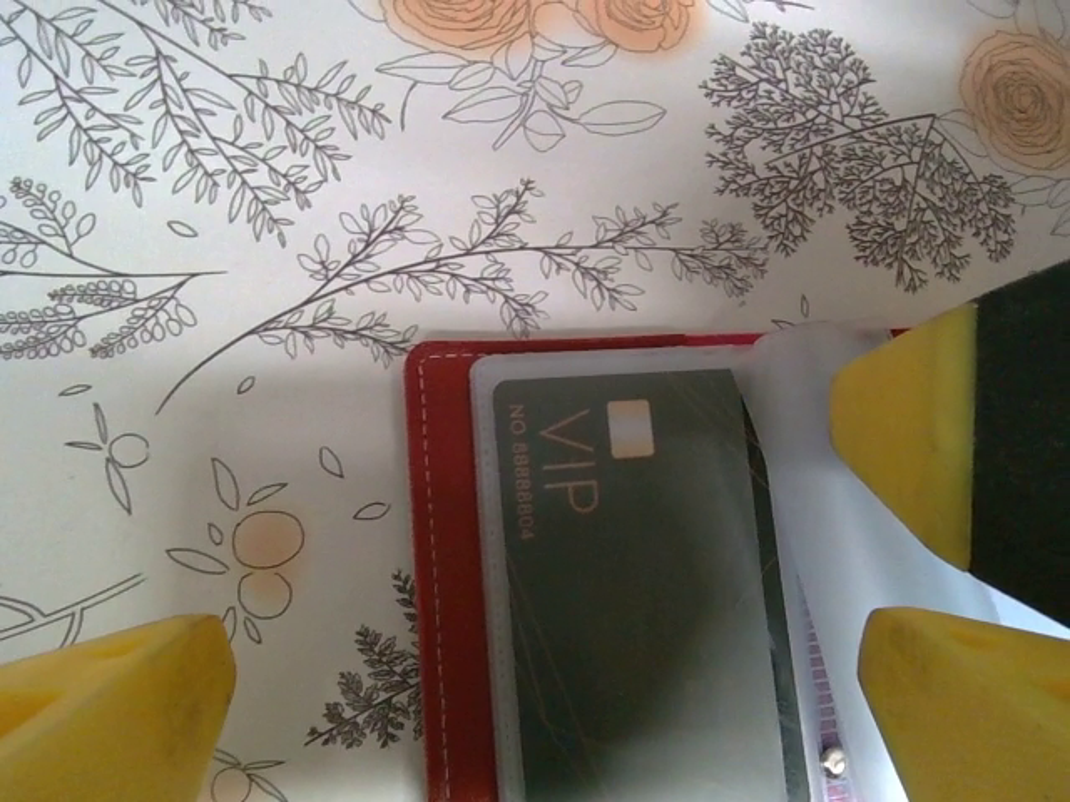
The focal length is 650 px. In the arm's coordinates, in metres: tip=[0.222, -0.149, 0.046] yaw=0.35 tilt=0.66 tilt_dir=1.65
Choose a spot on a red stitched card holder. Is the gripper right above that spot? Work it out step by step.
Red stitched card holder: at (458, 722)
Where the gripper would land: (523, 614)
Error right in the image ~ -0.011 m
Error up in the image ~ -0.019 m
Image right, in the arm's axes = (cos(yaw), sin(yaw)) = (cos(0.35), sin(0.35)) = (0.939, 0.343)
Image up, in the arm's axes = (-sin(yaw), cos(yaw)) = (-0.343, 0.939)
Move = error right * image right + error up * image up = -0.011 * (0.939, 0.343) + (-0.019) * (-0.343, 0.939) = (-0.004, -0.022) m
New position = tip + move = (0.222, -0.149) + (-0.004, -0.022) = (0.218, -0.171) m
Distance to move = sqrt((-0.004)**2 + (-0.022)**2) = 0.022 m
Lined up (within 0.02 m)? 0.022 >= 0.02, so no
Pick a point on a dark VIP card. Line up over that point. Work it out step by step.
Dark VIP card: at (652, 659)
Where the gripper would land: (523, 614)
Error right in the image ~ 0.024 m
Error up in the image ~ -0.009 m
Image right, in the arm's axes = (cos(yaw), sin(yaw)) = (cos(0.35), sin(0.35)) = (0.939, 0.343)
Image up, in the arm's axes = (-sin(yaw), cos(yaw)) = (-0.343, 0.939)
Move = error right * image right + error up * image up = 0.024 * (0.939, 0.343) + (-0.009) * (-0.343, 0.939) = (0.026, 0.000) m
New position = tip + move = (0.222, -0.149) + (0.026, 0.000) = (0.248, -0.149) m
Distance to move = sqrt(0.026**2 + 0.000**2) = 0.026 m
Already lined up (within 0.02 m)? 0.026 >= 0.02, so no
